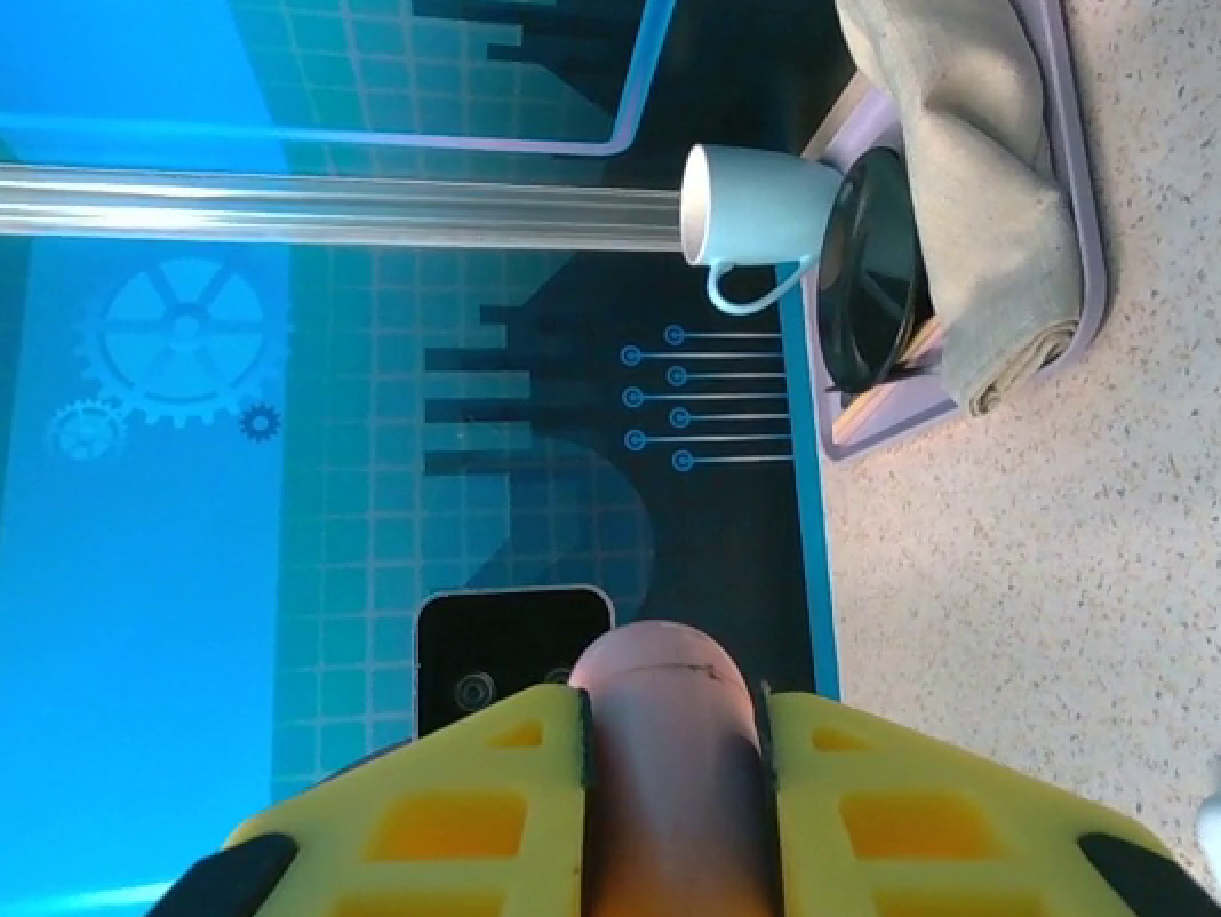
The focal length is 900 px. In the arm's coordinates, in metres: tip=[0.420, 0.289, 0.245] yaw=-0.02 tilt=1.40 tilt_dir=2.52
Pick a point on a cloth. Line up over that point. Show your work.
Cloth: at (929, 21)
Going straight down, the gripper lands: right of the image
Offset right in the image ≈ -0.253 m
Offset up in the image ≈ 0.250 m
Image right, in the arm's axes = (cos(yaw), sin(yaw)) = (cos(-0.02), sin(-0.02)) = (1.000, -0.020)
Image up, in the arm's axes = (-sin(yaw), cos(yaw)) = (0.020, 1.000)
Move = offset right × image right + offset up × image up = -0.253 × (1.000, -0.020) + 0.250 × (0.020, 1.000) = (-0.248, 0.255) m
New position = tip + move = (0.420, 0.289) + (-0.248, 0.255) = (0.172, 0.544) m
Length of the move = √((-0.248)² + 0.255²) = 0.356 m
Lined up to begin with (within 0.02 m)? 0.356 ≥ 0.02, so no
